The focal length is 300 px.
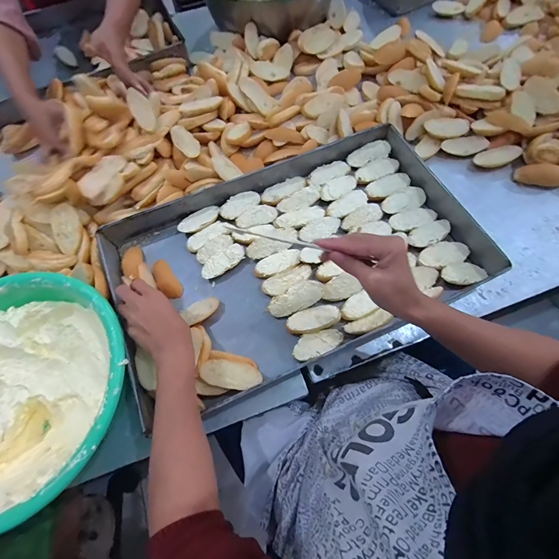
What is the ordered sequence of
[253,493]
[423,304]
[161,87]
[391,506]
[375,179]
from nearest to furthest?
[391,506], [423,304], [253,493], [375,179], [161,87]

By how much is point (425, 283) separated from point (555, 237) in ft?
0.93

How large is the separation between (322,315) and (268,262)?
0.439 feet

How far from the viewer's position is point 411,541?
184 millimetres

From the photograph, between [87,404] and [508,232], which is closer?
[87,404]

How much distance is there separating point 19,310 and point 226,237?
334 millimetres

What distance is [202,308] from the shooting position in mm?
507

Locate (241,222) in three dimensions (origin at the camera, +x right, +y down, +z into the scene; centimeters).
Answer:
(-7.3, -11.0, 56.8)

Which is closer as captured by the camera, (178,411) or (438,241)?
(178,411)

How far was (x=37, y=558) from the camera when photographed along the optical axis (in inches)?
18.94

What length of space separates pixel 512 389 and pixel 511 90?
692 mm

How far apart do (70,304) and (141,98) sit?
0.43m

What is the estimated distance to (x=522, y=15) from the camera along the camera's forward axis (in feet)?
2.57

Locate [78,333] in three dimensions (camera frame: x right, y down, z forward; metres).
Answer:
(-0.316, 0.085, 0.464)

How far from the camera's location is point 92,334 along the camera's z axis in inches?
18.48

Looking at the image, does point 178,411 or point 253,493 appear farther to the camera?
point 253,493

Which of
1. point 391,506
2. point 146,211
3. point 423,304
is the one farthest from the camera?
point 146,211

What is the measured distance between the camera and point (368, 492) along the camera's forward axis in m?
0.22

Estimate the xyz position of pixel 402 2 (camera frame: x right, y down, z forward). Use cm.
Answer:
(33.3, -75.1, 80.1)

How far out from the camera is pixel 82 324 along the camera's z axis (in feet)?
1.53

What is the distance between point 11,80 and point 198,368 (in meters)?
0.68

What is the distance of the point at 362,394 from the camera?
1.481 ft

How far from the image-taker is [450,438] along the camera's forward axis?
249mm
